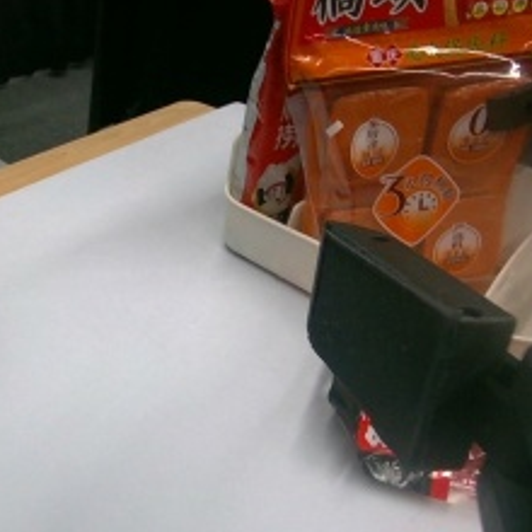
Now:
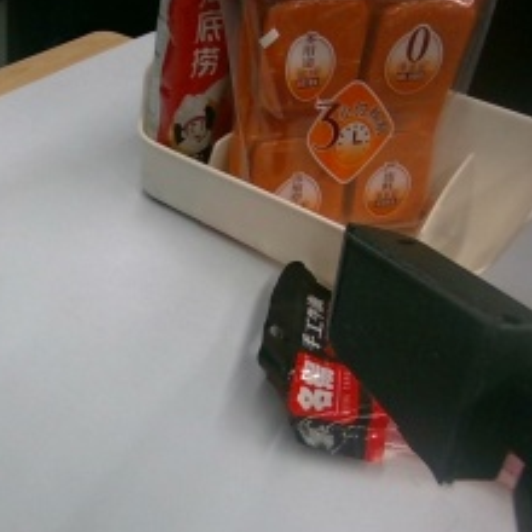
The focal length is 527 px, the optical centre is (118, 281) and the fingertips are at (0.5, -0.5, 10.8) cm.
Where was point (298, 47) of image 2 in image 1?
[362, 132]
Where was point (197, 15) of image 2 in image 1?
[283, 98]
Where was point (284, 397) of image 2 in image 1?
[353, 434]
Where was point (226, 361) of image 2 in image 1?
[300, 399]
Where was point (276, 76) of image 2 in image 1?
[342, 158]
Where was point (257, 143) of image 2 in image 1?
[327, 212]
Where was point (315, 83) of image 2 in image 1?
[379, 161]
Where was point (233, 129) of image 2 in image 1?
[305, 198]
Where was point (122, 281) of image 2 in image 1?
[205, 323]
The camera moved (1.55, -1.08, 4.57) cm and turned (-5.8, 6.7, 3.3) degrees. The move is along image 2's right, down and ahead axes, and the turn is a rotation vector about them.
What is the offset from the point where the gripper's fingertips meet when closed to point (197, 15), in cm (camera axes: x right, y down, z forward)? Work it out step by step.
Match in image 1: (283, 98)
Lens distortion: small
Corrected for the turn = (283, 98) rotated by (5.8, -6.7, -3.3) degrees = (210, 34)
Shift in y = 34 - 15 = 19 px
Pixels from centre = 34 - 281 = -247 px
Depth = (focal length × move down - pixels from centre × move ahead) / shift = (527 × (-1.08) - (-247) × 4.57) / 19 = (-569.16 - (-1128.79)) / 19 = 559.63 / 19 = 29.5 cm
Right of the camera = (x - centre x) × depth / focal length = (197 - 118) × 29.5 / 527 = 4.4 cm
Down from the camera = (y - centre y) × depth / focal length = (15 - 281) × 29.5 / 527 = -14.9 cm
From the fingertips = (right, down, depth) - fingertips = (4.4, -14.9, 29.5) - (0.5, -0.5, 10.8) = (3.9, -14.4, 18.7) cm
Would closing now pinch that exact spot? no
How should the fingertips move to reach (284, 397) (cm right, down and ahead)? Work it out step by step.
Match in image 1: (353, 434)
Lens distortion: small
Corrected for the turn = (353, 434) rotated by (5.8, -6.7, -3.3) degrees = (285, 361)
Shift in y = 361 - 397 = -36 px
Pixels from centre = 361 - 281 = 80 px
Depth = (focal length × move down - pixels from centre × move ahead) / shift = (527 × (-1.08) - 80 × 4.57) / (-36) = (-569.16 - 365.6) / (-36) = -934.76 / (-36) = 26.0 cm
Right of the camera = (x - centre x) × depth / focal length = (284 - 118) × 26.0 / 527 = 8.2 cm
Down from the camera = (y - centre y) × depth / focal length = (397 - 281) × 26.0 / 527 = 5.7 cm
From the fingertips = (right, down, depth) - fingertips = (8.2, 5.7, 26.0) - (0.5, -0.5, 10.8) = (7.7, 6.2, 15.2) cm
Would closing now pinch that exact spot? no
